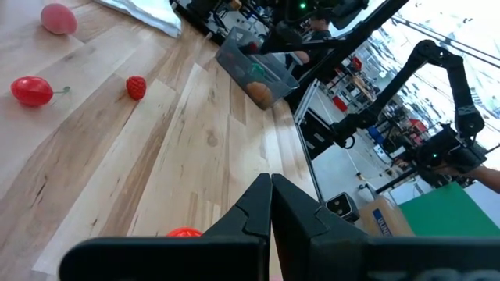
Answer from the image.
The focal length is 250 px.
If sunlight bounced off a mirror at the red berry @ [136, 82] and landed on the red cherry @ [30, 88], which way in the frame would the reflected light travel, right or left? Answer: Left.
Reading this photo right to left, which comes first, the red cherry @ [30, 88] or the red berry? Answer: The red berry.
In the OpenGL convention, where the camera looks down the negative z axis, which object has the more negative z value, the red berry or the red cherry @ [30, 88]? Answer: The red berry.
